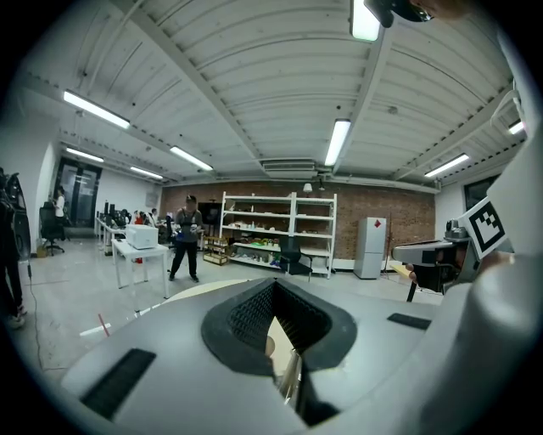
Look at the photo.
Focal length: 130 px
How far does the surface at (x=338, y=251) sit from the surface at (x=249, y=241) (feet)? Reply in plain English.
About 8.1 feet apart.
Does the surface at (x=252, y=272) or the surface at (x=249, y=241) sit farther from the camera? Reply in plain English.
Farther: the surface at (x=249, y=241)
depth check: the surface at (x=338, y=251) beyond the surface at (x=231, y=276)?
yes
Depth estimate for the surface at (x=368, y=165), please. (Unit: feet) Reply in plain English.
Approximately 9.1 feet.
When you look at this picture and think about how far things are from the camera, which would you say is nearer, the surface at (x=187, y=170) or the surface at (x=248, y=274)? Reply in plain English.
That would be the surface at (x=248, y=274).
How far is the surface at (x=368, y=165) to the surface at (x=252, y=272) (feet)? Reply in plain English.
Around 13.1 feet.
